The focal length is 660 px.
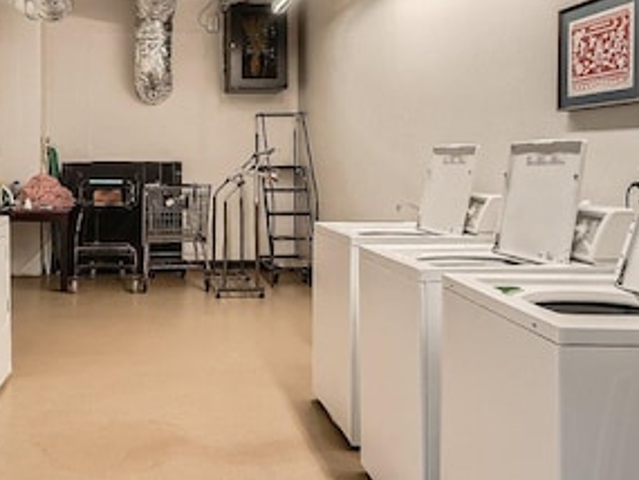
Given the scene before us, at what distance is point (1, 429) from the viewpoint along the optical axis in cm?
286

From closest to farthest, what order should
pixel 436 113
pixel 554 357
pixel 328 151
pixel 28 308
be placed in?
1. pixel 554 357
2. pixel 436 113
3. pixel 28 308
4. pixel 328 151

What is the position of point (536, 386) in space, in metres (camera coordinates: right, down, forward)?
(0.42, 0.29, 1.53)

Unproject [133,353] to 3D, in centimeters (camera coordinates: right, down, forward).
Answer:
(-117, 70, 407)

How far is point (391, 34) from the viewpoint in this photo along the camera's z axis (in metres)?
4.46

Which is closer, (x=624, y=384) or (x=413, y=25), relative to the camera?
(x=624, y=384)

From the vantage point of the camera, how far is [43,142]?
620 cm

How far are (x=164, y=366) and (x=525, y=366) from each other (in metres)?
2.69

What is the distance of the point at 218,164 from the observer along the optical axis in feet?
22.9

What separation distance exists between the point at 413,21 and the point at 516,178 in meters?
1.79

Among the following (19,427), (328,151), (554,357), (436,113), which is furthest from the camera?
(328,151)

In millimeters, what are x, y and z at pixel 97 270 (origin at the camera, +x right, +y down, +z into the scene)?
(-2247, 319, 6463)

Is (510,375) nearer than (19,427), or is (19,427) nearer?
(510,375)

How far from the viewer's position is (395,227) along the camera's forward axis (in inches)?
134

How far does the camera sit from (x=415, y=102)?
4.13m

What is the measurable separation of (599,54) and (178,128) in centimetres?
498

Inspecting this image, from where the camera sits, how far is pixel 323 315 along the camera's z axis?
3246mm

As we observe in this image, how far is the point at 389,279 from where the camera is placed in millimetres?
2391

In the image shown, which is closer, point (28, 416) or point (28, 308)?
point (28, 416)

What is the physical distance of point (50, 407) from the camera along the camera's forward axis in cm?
316

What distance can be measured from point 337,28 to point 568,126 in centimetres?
330

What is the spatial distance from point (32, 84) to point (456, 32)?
424cm

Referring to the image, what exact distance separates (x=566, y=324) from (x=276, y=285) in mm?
5135
